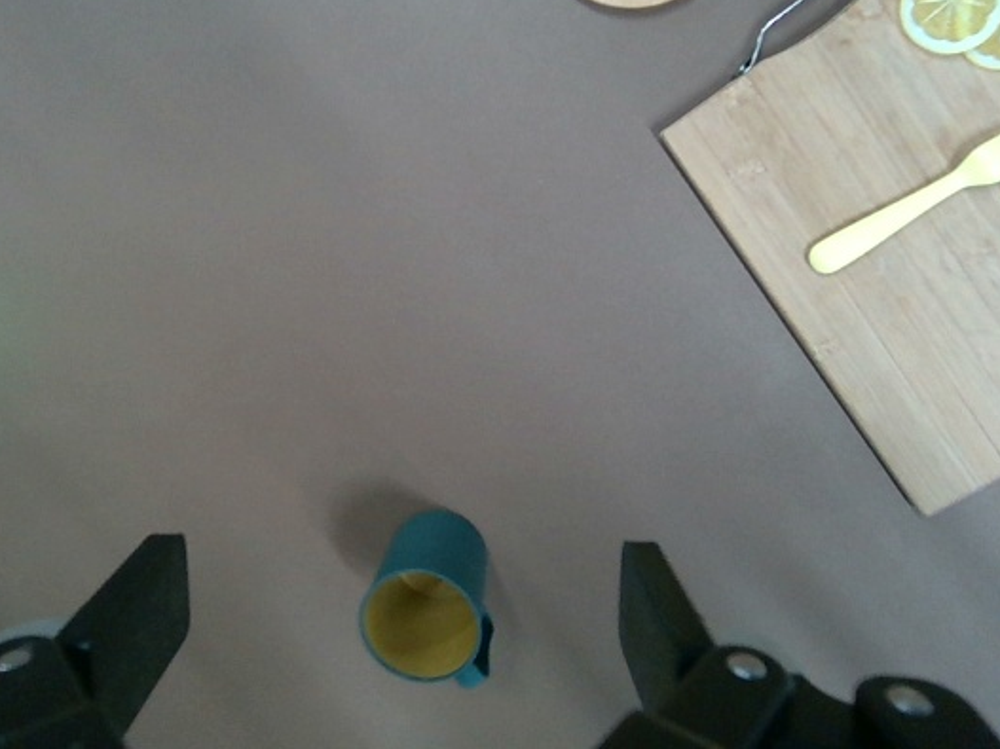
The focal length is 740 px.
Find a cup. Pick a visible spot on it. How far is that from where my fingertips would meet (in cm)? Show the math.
Where the fingertips would meet: at (405, 579), depth ≈ 16.4 cm
Cup: at (427, 626), depth ≈ 53.2 cm
Ahead = object depth - fingertip depth = 53.2 - 16.4 = 36.8 cm
Right of the fingertips ≈ -0.7 cm
Down from the fingertips ≈ 17.3 cm
Straight-line distance = √(ahead² + right² + down²) = √(36.8² + (-0.7)² + 17.3²) = 40.7 cm
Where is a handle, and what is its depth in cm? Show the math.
Pixel: (873, 228)
Edge pixels: (811, 266), (960, 180)
Span in the image = √((960 - 811)² + (266 - 180)²) = 172 px
True span ≈ 10.7 cm
Distance from the camera = focal length × true span / span in the image = 740 × 10.7 / 172 = 46.0 cm
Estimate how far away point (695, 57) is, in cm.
49.2
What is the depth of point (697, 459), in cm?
53.7
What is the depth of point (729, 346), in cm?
52.0
